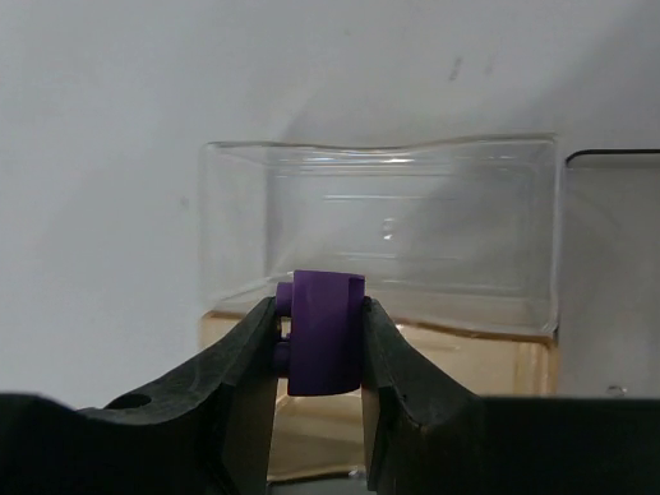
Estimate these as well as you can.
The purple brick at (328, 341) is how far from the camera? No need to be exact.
It's roughly 14 cm from the lens.
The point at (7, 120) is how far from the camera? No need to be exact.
It's roughly 36 cm from the lens.
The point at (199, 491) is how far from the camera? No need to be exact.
It's roughly 7 cm from the lens.
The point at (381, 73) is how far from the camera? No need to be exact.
It's roughly 28 cm from the lens.
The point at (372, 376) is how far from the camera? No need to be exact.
It's roughly 10 cm from the lens.
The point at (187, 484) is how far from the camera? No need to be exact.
It's roughly 6 cm from the lens.
